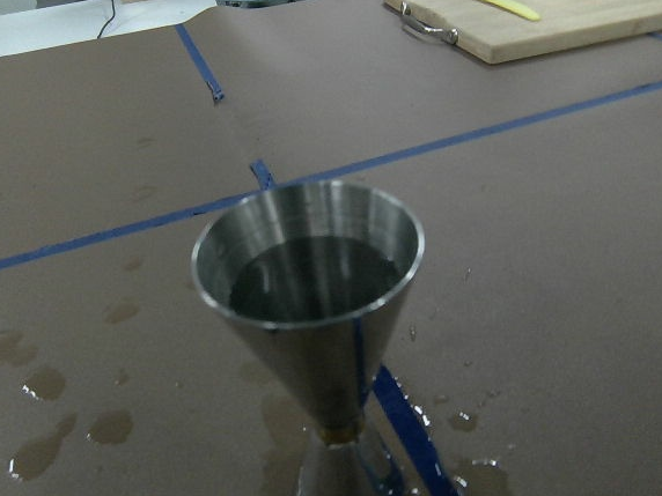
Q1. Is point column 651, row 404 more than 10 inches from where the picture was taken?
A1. No.

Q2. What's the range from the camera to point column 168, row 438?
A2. About 8.4 inches.

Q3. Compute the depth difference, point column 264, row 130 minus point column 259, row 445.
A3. About 8.0 inches.

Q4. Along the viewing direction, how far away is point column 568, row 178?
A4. About 12.9 inches.

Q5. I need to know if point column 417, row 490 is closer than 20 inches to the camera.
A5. Yes.

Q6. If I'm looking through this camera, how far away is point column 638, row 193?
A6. About 12.1 inches.

